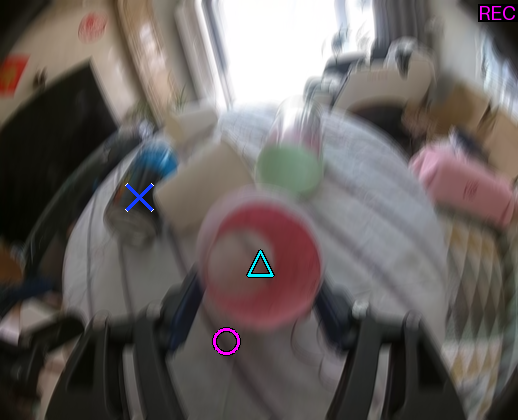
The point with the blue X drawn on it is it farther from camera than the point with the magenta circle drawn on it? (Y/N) Y
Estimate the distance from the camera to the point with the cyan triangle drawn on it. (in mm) around 161 millimetres
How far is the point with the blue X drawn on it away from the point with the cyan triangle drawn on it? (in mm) around 131 millimetres
